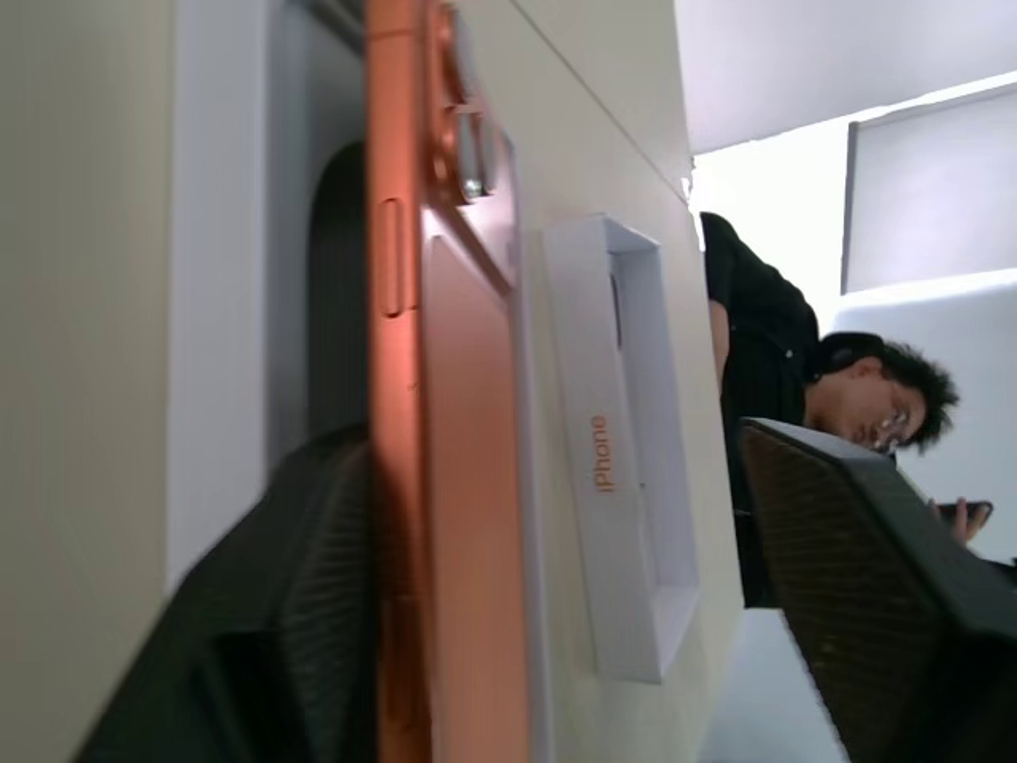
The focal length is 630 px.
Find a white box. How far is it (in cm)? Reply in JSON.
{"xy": [615, 361], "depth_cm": 26.1}
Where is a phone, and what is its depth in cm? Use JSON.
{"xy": [442, 221], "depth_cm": 10.0}
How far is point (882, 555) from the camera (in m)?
0.064
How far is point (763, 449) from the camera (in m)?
0.096
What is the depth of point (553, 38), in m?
0.307
